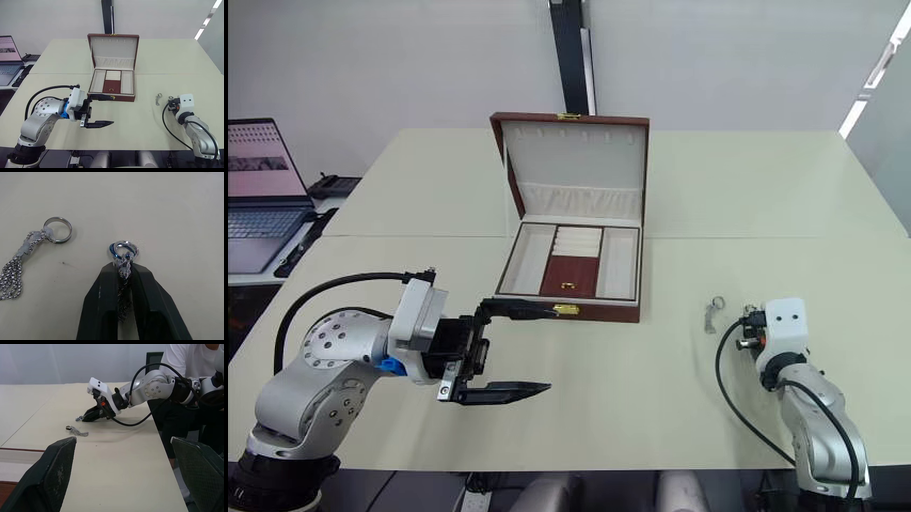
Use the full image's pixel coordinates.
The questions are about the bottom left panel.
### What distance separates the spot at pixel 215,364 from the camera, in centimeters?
27.7cm

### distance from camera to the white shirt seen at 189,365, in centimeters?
78.4cm

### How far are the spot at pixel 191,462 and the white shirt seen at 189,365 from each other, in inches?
35.3in

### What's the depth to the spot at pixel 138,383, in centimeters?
33.7cm

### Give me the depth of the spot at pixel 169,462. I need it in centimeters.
27.4cm

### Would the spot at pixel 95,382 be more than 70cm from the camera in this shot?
No

